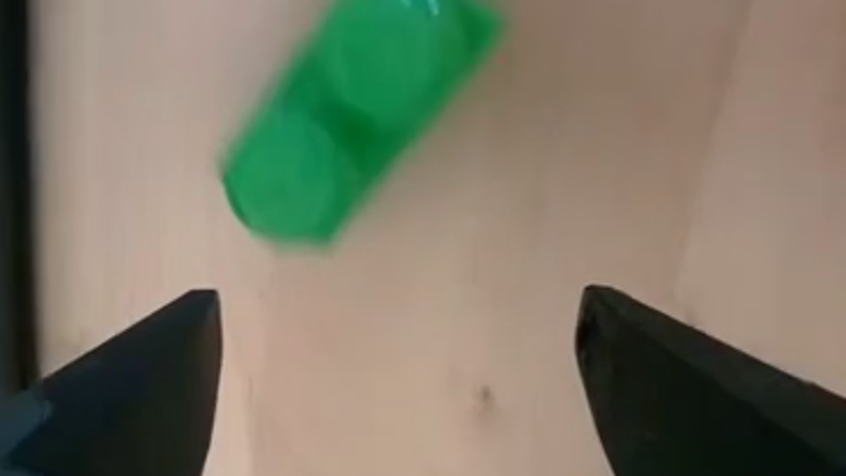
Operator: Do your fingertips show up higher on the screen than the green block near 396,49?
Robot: no
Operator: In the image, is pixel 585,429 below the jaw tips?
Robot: yes
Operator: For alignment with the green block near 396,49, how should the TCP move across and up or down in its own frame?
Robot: left: 0.1 centimetres and up: 3.5 centimetres
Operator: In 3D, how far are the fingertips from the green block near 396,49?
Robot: approx. 4.9 centimetres
